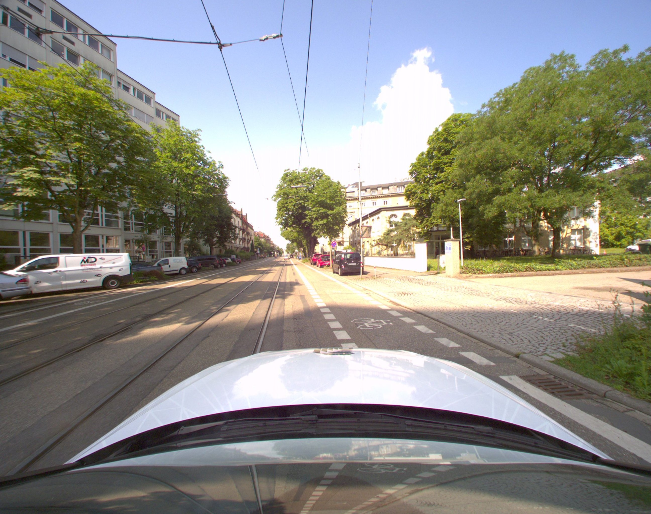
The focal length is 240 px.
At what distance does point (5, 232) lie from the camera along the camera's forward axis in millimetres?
19567

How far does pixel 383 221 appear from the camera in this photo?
37.3 metres

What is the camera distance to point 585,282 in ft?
33.3

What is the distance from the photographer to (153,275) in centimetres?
1763

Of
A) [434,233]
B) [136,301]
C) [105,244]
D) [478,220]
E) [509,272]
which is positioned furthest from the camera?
[434,233]

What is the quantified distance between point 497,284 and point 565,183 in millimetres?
10219

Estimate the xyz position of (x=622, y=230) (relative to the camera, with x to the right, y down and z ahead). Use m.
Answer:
(44.75, -3.83, 37.28)

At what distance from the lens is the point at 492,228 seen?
21.8 metres

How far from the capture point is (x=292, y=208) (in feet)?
117

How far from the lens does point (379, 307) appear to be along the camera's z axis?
7366 millimetres

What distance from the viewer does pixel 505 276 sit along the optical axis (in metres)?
12.2

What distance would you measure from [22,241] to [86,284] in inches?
684

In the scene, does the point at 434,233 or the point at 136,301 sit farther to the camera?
the point at 434,233

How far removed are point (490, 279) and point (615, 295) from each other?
333 inches

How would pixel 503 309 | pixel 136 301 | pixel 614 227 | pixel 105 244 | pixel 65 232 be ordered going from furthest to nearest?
1. pixel 614 227
2. pixel 105 244
3. pixel 65 232
4. pixel 136 301
5. pixel 503 309

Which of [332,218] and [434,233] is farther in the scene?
[434,233]

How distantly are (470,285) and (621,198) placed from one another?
468 inches

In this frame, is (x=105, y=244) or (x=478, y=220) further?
(x=105, y=244)

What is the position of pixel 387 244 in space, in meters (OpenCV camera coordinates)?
(7.13, -1.31, 30.09)

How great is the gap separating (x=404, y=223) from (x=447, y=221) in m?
7.74

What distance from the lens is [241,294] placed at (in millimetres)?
9785

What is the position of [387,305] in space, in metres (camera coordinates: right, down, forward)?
(1.74, 1.51, 7.42)

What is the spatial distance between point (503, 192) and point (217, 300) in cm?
1805
